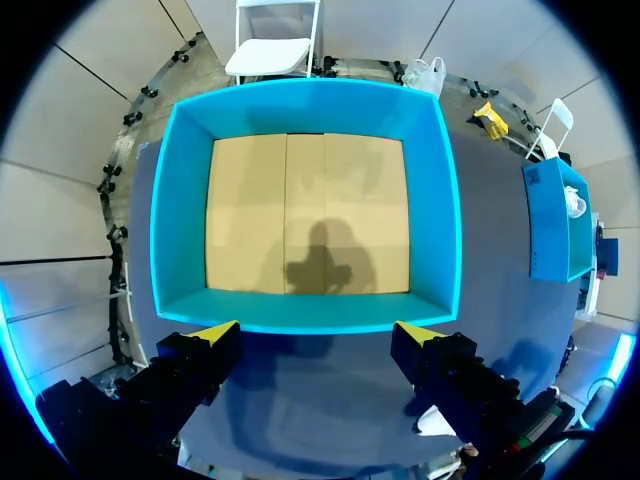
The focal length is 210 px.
range to the surface at x=165, y=192:
222 millimeters
the surface at x=246, y=174 to the surface at x=165, y=192 dist:
149 millimeters
farthest of the surface at x=339, y=415 and the surface at x=305, y=93:
The surface at x=339, y=415
camera-to-surface at x=497, y=216 distance:
345 millimeters
range the surface at x=354, y=92 to the surface at x=305, y=93:
65 millimeters
closer: the surface at x=354, y=92 or the surface at x=146, y=335:
The surface at x=354, y=92
